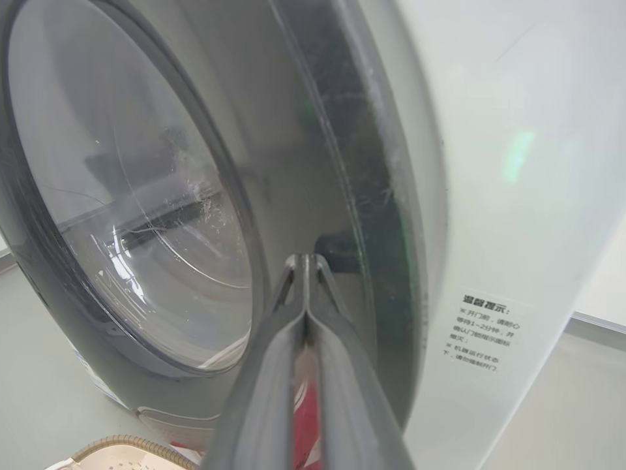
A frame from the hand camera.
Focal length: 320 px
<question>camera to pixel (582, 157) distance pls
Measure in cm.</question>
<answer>It's about 10.0 centimetres away.</answer>
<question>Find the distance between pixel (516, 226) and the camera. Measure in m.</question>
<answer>Estimated at 0.116 metres.</answer>
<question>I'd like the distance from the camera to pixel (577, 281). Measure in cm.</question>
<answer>Pixel (577, 281) sits about 11.7 centimetres away.</answer>
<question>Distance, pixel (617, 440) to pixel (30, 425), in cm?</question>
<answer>Around 100.1 centimetres.</answer>
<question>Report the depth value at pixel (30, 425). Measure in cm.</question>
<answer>I'd estimate 48.0 centimetres.</answer>
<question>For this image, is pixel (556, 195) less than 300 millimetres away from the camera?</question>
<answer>Yep.</answer>
